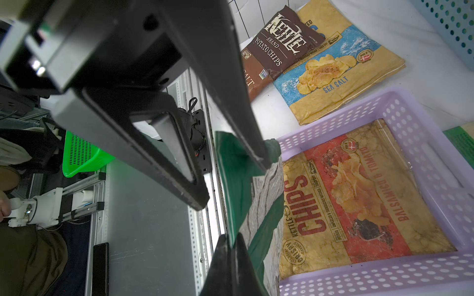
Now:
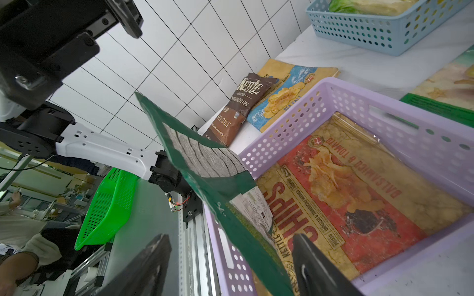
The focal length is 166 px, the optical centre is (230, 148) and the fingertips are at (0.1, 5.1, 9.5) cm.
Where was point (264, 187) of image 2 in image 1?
[286, 176]
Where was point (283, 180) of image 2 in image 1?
[307, 175]
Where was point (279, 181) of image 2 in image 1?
[303, 175]
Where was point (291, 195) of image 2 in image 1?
[311, 191]
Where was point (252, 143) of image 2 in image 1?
[288, 135]
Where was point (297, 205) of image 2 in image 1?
[315, 200]
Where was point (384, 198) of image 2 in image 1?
[391, 218]
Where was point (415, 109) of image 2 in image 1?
[470, 171]
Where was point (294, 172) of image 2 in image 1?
[321, 171]
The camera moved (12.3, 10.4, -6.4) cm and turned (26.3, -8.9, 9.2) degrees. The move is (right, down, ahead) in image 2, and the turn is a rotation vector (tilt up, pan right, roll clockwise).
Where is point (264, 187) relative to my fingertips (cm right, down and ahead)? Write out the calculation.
In image 1: (286, 176)
Lens distortion: small
With the camera's turn undone = (286, 176) rotated by (-26.3, 8.9, -9.2) degrees = (345, 258)
Disparity in x = 345 - 264 = 81 px
Pixels from centre = 345 - 230 = 115 px
Depth = (focal length * move right - pixels from centre * move ahead) / disparity = (166 * 12.3 - 115 * (-6.4)) / 81 = (2041.8 - (-736)) / 81 = 2777.8 / 81 = 34.3 cm
Right of the camera ~ 7.0 cm
Down from the camera ~ 7.6 cm
From the fingertips = (right, down, depth) - fingertips = (7.0, 7.6, 34.3) - (0.1, 5.1, 9.5) = (6.9, 2.5, 24.8) cm
Would closing now pinch that exact spot? no
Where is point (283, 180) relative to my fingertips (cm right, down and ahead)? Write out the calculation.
In image 1: (307, 175)
Lens distortion: small
With the camera's turn undone = (307, 175) rotated by (-26.3, 8.9, -9.2) degrees = (374, 254)
Disparity in x = 374 - 283 = 91 px
Pixels from centre = 374 - 230 = 144 px
Depth = (focal length * move right - pixels from centre * move ahead) / disparity = (166 * 12.3 - 144 * (-6.4)) / 91 = (2041.8 - (-921.6)) / 91 = 2963.4 / 91 = 32.6 cm
Right of the camera ~ 10.3 cm
Down from the camera ~ 5.9 cm
From the fingertips = (right, down, depth) - fingertips = (10.3, 5.9, 32.6) - (0.1, 5.1, 9.5) = (10.2, 0.8, 23.1) cm
Would closing now pinch that exact spot? no
